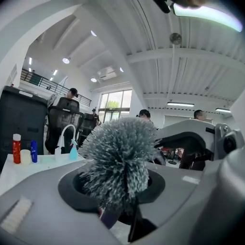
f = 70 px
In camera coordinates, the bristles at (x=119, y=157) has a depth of 2.4 in.
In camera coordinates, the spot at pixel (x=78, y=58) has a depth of 134.8 in.
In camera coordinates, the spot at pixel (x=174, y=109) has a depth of 170.2 in.
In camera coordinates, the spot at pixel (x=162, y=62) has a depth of 56.6 in.
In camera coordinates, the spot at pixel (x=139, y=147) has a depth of 2.6 in.
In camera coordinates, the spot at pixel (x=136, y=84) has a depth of 85.7 in.
